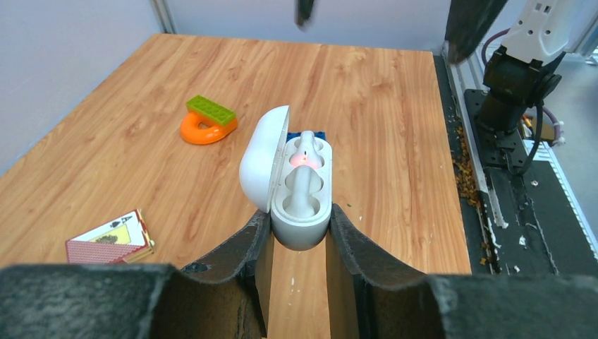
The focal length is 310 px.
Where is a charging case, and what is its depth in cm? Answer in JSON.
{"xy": [260, 174], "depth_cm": 10.9}
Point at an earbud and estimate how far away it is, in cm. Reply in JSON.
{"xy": [306, 157], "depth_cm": 13.4}
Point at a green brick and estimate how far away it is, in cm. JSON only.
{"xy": [200, 105], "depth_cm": 54.0}
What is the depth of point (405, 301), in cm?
4.4
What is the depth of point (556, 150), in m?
0.493
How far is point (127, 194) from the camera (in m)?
0.454
